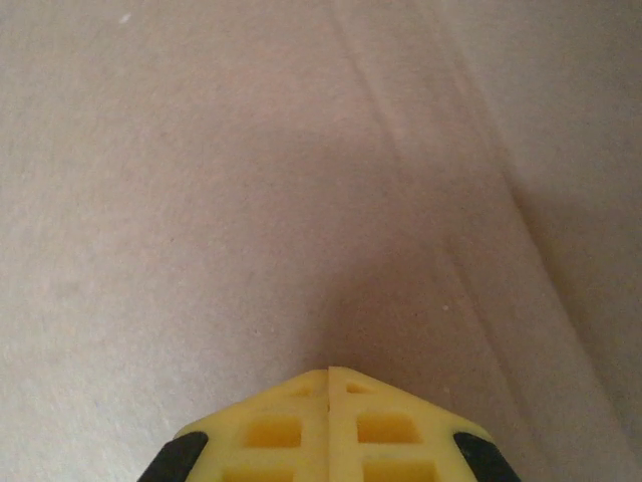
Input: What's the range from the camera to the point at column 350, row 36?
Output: 10.0 centimetres
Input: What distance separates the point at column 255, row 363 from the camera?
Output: 10.1 centimetres
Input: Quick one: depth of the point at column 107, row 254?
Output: 10.6 centimetres
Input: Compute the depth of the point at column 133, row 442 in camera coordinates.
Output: 10.4 centimetres
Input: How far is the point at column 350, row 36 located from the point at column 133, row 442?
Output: 12.0 centimetres
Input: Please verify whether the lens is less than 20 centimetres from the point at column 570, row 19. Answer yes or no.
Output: yes
